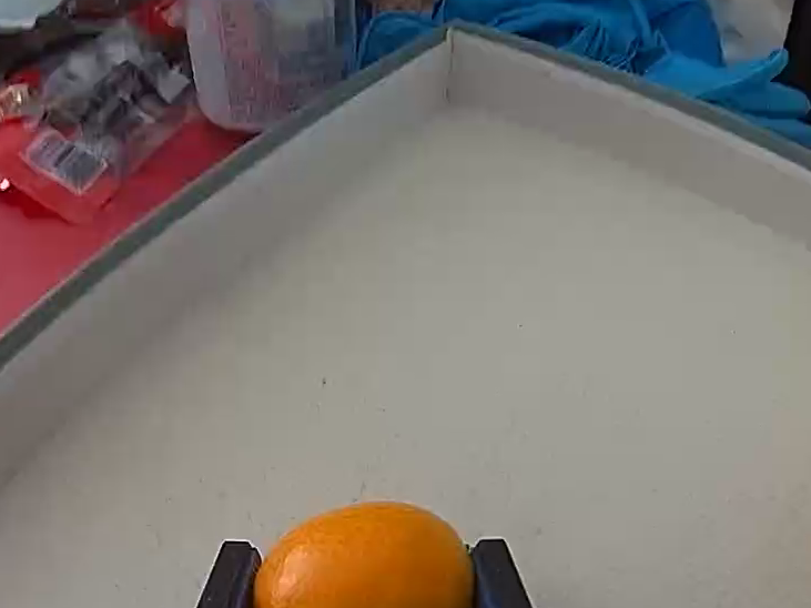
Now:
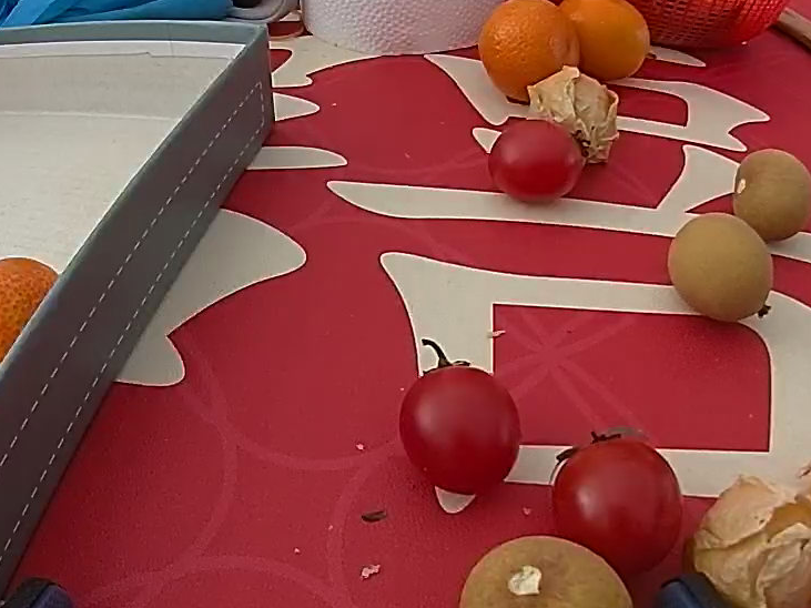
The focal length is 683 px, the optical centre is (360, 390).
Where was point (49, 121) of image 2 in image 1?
[723, 213]
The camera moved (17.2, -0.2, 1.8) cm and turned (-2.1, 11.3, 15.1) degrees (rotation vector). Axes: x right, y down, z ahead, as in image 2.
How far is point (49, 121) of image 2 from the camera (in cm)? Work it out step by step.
Same point in image 1: (723, 213)
Lens distortion: too large to triangulate
Depth by eye ≈ 20.8 cm
